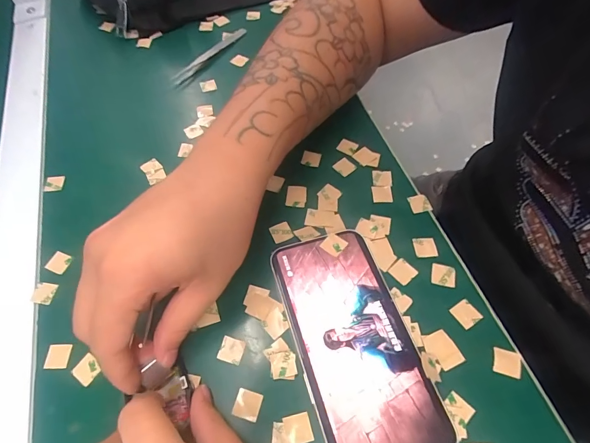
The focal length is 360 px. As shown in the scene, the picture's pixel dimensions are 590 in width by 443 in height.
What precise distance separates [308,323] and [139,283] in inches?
4.46

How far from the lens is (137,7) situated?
394 millimetres

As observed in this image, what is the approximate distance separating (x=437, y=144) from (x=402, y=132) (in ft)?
0.45

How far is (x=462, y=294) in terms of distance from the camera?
0.831ft

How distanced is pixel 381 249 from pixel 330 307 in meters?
0.06

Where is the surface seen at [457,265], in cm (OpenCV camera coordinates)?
(11.4, 3.1, 26.4)

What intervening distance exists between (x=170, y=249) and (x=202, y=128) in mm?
188

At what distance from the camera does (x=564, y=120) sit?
21.4 cm

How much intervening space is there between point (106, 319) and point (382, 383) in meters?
0.16

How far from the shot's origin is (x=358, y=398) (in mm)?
211

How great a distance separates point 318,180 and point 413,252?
0.307ft

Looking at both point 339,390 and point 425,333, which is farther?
point 425,333

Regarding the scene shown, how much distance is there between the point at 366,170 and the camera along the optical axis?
0.31m

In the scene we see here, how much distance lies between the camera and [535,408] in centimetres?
22.0

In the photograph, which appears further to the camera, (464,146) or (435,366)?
(464,146)

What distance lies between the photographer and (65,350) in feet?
0.74

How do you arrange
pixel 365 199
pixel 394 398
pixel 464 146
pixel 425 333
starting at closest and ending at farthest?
pixel 394 398, pixel 425 333, pixel 365 199, pixel 464 146

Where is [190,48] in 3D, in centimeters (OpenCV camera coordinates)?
(-12.3, -20.2, 41.2)

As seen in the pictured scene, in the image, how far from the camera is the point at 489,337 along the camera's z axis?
0.24m

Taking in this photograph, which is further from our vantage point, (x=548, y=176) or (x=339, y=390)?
(x=548, y=176)

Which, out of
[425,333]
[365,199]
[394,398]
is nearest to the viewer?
[394,398]

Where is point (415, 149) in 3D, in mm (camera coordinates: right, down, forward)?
(445, -269, 1376)

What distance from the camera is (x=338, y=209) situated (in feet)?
0.94
